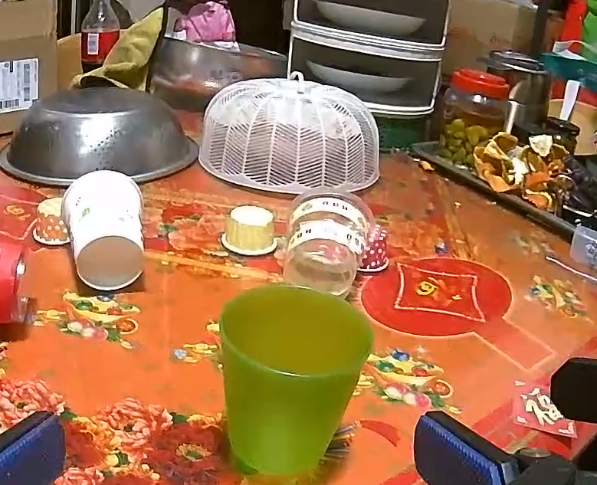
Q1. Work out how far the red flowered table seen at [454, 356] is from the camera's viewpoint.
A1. 40.7 centimetres

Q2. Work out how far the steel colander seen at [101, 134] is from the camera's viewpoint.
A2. 60.8 centimetres

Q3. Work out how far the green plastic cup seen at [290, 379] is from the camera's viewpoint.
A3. 23.8 centimetres

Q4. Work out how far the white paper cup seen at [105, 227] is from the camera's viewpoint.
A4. 39.4 centimetres

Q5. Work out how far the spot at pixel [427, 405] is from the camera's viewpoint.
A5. 35.4 centimetres

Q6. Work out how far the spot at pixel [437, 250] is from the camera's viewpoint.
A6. 56.0 centimetres

